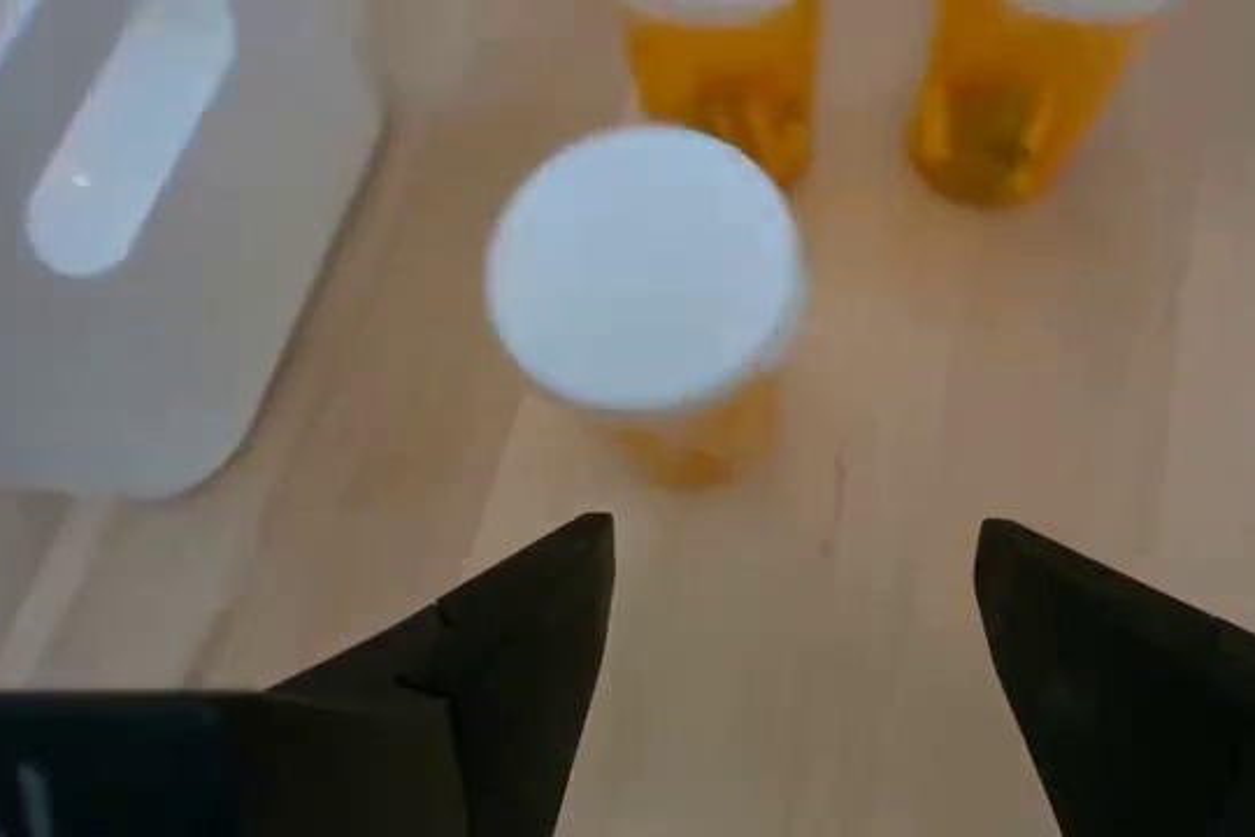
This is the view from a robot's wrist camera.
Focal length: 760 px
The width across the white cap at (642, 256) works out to 4.6 cm.
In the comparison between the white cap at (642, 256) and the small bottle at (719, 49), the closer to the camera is the white cap.
